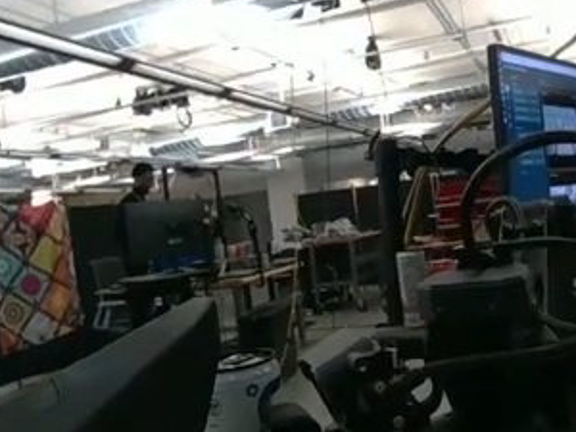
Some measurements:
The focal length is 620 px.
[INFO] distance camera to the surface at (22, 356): 530.9 cm.
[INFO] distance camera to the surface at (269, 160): 562.3 cm.
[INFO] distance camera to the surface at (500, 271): 31.9 cm.
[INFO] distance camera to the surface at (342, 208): 557.0 cm.
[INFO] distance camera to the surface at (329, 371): 28.5 cm.
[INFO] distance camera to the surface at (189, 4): 405.2 cm.
